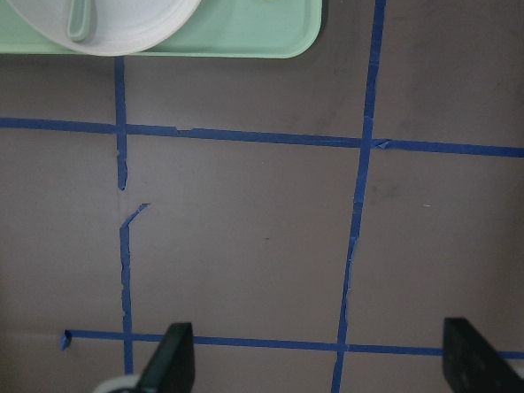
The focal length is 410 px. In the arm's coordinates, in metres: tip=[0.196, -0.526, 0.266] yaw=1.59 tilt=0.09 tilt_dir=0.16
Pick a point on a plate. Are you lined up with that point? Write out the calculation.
Plate: at (142, 3)
Going straight down, the gripper lands at: (295, 187)
Offset right in the picture ≈ -0.137 m
Offset up in the picture ≈ 0.180 m
Picture right, in the arm's axes = (cos(yaw), sin(yaw)) = (cos(1.59), sin(1.59)) = (-0.019, 1.000)
Picture up, in the arm's axes = (-sin(yaw), cos(yaw)) = (-1.000, -0.019)
Move = offset right × picture right + offset up × picture up = -0.137 × (-0.019, 1.000) + 0.180 × (-1.000, -0.019) = (-0.177, -0.140) m
Goal = tip + move = (0.196, -0.526) + (-0.177, -0.140) = (0.019, -0.666) m
Length of the move = √((-0.177)² + (-0.140)²) = 0.226 m
Lined up (within 0.02 m)? 0.226 ≥ 0.02, so no
